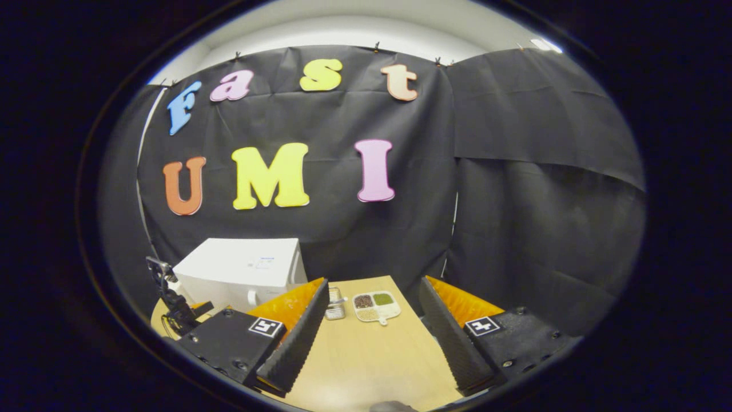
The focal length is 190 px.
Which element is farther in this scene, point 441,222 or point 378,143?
point 441,222

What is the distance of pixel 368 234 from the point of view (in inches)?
33.26

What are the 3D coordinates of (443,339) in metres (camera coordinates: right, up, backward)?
(0.044, -0.086, -0.075)

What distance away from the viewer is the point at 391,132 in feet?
2.491

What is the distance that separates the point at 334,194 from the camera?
765 millimetres

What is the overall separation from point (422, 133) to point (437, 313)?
0.904 metres

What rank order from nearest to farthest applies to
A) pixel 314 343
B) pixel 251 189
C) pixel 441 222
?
pixel 314 343 → pixel 251 189 → pixel 441 222

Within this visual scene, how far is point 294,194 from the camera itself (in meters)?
0.725

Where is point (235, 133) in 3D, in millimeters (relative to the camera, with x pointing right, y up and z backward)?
(-582, 382, -577)

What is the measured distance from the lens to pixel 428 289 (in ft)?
0.393

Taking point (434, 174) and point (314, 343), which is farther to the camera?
point (434, 174)

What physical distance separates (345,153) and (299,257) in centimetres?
51.8

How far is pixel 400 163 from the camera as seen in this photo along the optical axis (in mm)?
805

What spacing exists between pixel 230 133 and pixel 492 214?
4.079 ft

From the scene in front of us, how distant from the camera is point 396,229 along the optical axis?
0.877 m

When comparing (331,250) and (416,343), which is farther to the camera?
(331,250)

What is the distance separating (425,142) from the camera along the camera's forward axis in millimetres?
826

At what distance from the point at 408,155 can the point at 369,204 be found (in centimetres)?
31.8

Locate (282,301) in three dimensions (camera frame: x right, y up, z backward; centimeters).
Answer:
(-5.8, -6.9, -9.9)

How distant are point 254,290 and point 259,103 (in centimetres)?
84.0

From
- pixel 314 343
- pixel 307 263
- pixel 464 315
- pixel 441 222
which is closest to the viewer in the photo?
pixel 464 315

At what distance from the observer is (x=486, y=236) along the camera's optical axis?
73.1 cm

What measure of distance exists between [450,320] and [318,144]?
0.787m
